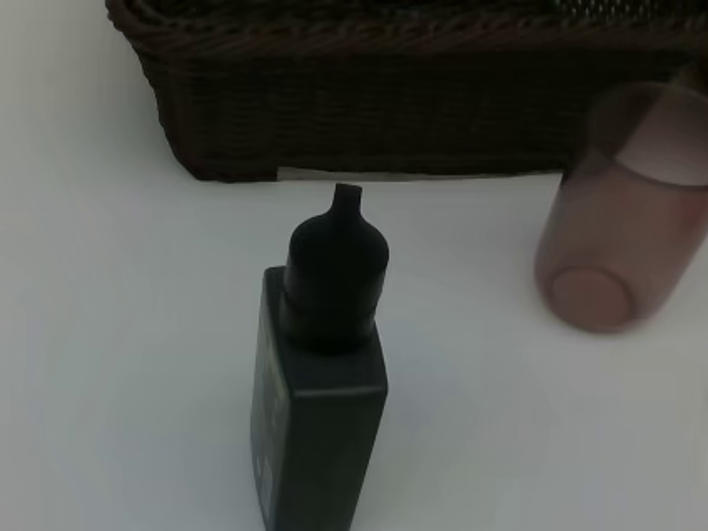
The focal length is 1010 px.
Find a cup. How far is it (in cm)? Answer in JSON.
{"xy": [637, 207], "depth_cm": 42.6}
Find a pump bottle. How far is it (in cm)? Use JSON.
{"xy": [319, 391], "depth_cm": 32.9}
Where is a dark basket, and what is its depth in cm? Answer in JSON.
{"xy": [414, 82], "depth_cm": 48.6}
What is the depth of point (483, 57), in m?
0.47
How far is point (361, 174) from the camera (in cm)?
54.8
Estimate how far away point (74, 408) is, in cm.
44.9
